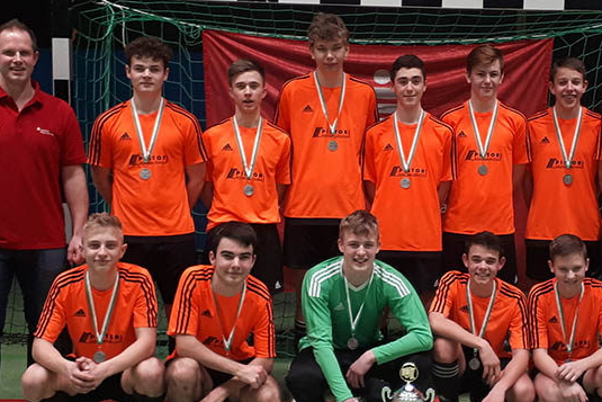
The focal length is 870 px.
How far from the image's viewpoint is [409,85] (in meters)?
4.19

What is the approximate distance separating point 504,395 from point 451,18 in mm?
4682

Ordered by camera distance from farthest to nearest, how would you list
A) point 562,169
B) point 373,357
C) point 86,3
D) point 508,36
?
point 508,36, point 86,3, point 562,169, point 373,357

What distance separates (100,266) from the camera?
11.9 ft

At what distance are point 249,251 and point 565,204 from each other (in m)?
1.71

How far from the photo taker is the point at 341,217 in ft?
14.4

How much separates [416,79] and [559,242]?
3.47 ft

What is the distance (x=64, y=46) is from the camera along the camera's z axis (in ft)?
16.6

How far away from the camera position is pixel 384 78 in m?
5.97

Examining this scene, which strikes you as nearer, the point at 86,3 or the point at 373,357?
the point at 373,357

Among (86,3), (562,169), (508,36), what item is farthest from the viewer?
(508,36)

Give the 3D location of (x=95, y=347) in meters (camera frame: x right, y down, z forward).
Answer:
(-0.86, 0.62, 3.76)

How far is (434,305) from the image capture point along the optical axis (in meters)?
3.89

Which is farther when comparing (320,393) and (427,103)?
(427,103)

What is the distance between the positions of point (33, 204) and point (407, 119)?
1.78m

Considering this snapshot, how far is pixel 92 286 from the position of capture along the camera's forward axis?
147 inches

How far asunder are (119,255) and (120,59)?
11.8ft

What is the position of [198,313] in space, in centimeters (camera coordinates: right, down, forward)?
(-43, 48, 375)

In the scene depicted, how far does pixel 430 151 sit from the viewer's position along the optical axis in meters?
4.27

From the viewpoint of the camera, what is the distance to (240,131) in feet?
14.3

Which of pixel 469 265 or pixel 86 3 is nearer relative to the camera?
pixel 469 265

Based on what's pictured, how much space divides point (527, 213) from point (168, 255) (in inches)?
77.1

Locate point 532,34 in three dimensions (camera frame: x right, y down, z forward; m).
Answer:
(1.67, -1.20, 6.17)
